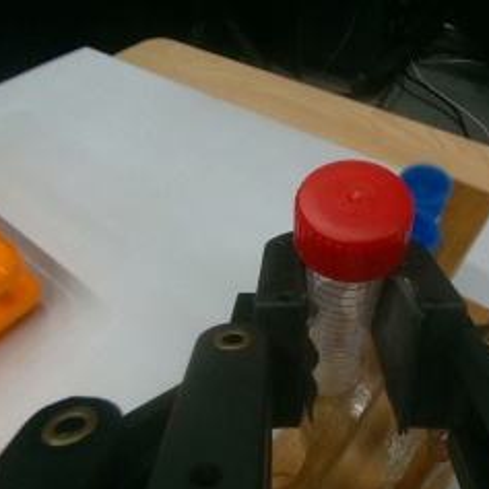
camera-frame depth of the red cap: 0.074 meters
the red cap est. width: 0.019 meters
